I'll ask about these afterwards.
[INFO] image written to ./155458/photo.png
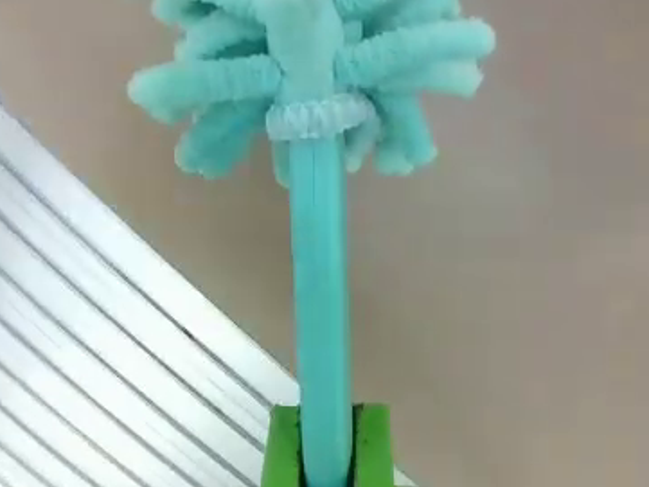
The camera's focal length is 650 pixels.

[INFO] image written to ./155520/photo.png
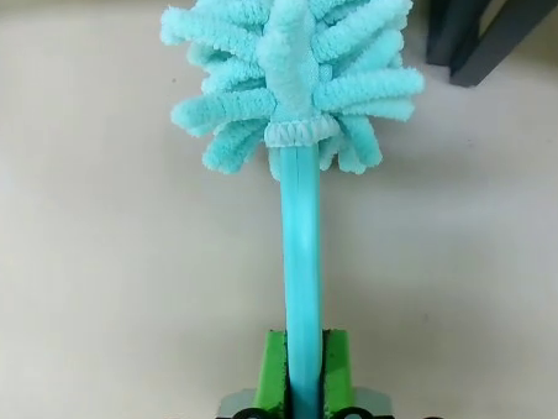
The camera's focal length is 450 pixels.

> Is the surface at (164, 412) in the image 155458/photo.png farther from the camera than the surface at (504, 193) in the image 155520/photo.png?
Yes.
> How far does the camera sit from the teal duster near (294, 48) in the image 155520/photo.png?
About 0.097 metres.
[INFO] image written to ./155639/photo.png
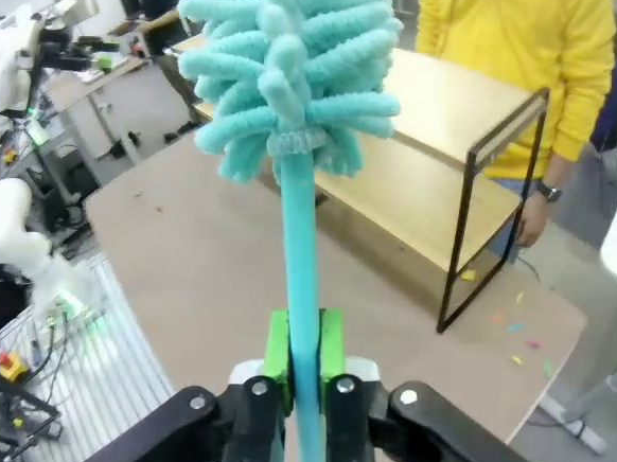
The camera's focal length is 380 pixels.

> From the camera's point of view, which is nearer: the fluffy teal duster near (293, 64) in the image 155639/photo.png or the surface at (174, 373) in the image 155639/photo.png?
The fluffy teal duster near (293, 64) in the image 155639/photo.png.
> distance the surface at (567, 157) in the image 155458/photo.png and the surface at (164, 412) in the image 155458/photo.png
About 0.330 metres.
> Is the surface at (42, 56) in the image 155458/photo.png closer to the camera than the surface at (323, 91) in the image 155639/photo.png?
No.
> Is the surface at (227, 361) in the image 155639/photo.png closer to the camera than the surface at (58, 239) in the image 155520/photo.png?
No.
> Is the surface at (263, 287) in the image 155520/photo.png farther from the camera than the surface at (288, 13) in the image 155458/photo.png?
Yes.
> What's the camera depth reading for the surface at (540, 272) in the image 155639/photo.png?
About 1.439 metres.
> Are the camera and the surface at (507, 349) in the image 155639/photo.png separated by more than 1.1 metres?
No.
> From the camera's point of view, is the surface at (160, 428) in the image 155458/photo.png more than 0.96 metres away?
No.
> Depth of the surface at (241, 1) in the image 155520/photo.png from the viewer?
About 0.101 metres.
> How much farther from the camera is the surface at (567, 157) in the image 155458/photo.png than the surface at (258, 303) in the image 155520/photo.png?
0.080 metres.
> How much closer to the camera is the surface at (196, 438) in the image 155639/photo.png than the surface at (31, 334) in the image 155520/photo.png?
0.134 metres.
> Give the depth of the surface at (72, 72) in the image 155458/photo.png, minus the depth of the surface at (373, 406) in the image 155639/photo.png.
0.159 metres.
